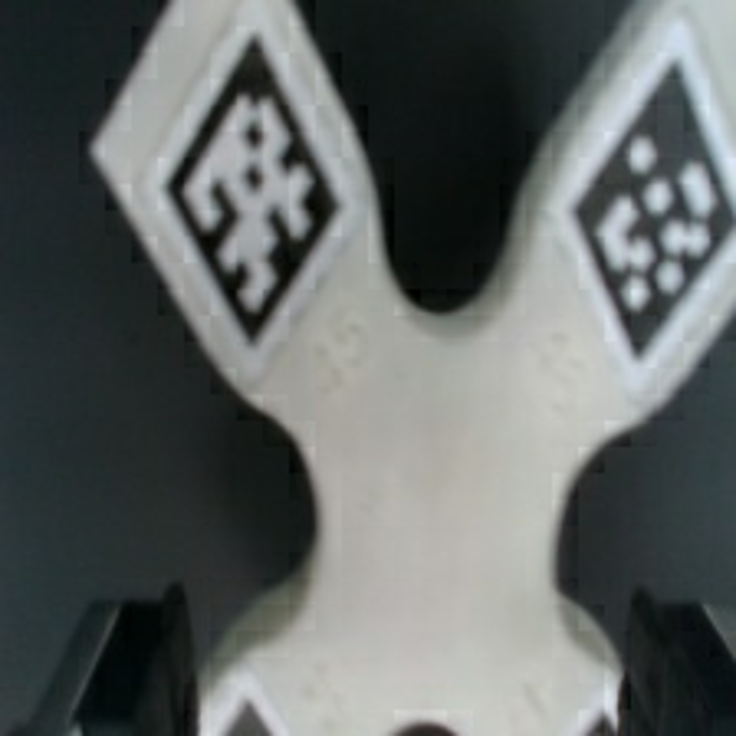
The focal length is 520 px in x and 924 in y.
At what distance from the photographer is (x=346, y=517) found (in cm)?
9.0

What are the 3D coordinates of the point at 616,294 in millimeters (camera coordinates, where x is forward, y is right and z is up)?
(85, 40, 6)

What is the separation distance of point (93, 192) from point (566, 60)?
0.106 metres

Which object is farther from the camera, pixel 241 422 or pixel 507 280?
pixel 241 422

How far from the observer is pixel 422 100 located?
11.3 centimetres

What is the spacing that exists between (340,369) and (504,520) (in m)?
0.032

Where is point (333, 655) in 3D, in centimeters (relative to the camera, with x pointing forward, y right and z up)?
(9.3, -0.7, -3.0)

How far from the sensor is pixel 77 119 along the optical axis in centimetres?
11.5

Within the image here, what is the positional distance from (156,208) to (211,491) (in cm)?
5.7

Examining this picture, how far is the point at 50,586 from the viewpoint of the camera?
0.435 ft

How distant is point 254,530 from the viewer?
0.427ft

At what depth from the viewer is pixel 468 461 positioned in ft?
0.291

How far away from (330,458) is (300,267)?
0.062 ft

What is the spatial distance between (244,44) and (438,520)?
5.4 cm

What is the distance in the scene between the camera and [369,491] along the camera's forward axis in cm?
8.9

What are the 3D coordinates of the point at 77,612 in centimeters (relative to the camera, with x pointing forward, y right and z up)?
(13.4, -7.6, -3.6)

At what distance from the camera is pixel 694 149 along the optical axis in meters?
0.082

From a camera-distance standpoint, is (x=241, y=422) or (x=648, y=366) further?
(x=241, y=422)

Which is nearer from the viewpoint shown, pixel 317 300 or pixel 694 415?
pixel 317 300

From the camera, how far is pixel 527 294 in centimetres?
8.5

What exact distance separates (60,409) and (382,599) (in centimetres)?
8.6
